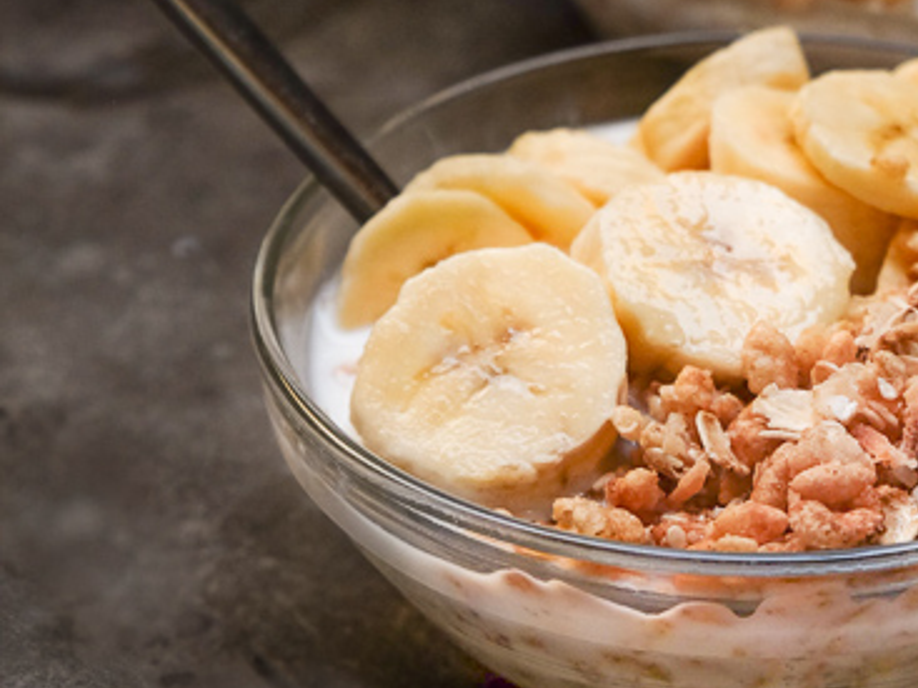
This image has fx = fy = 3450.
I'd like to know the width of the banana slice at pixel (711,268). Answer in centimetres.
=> roughly 3.6 centimeters
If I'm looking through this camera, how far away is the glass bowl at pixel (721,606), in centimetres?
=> roughly 40.2 centimeters
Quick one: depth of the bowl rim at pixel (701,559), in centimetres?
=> roughly 39.9 centimeters
